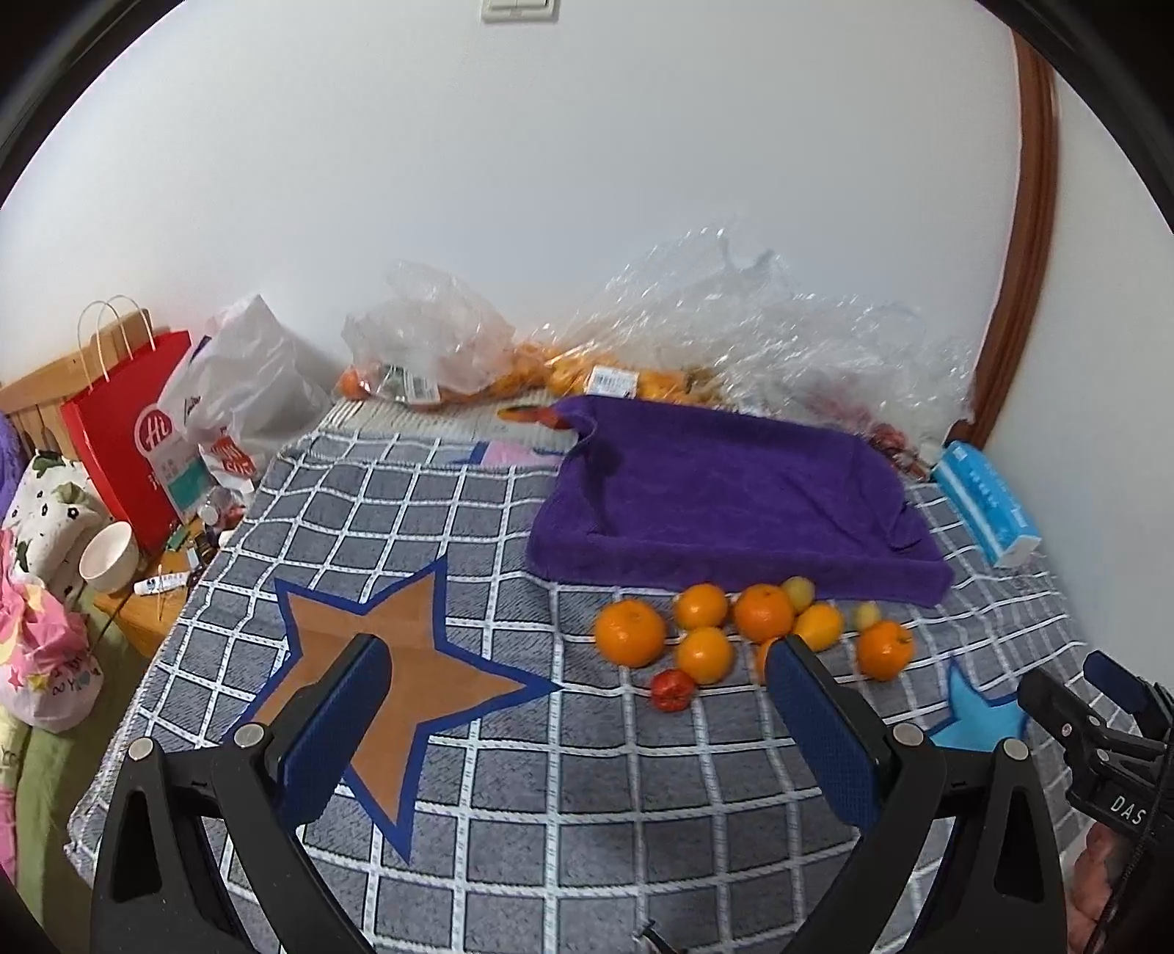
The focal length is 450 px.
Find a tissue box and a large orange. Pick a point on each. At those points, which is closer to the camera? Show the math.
Tissue box: at (963, 472), depth ~ 39.1 cm
Large orange: at (629, 634), depth ~ 24.8 cm
Depths: 24.8 < 39.1
Closer: large orange
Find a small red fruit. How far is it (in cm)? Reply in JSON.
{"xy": [670, 687], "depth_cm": 23.2}
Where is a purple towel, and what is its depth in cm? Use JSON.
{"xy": [666, 494], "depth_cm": 38.3}
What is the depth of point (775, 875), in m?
0.16
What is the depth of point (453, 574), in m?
0.30
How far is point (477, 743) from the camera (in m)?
0.21
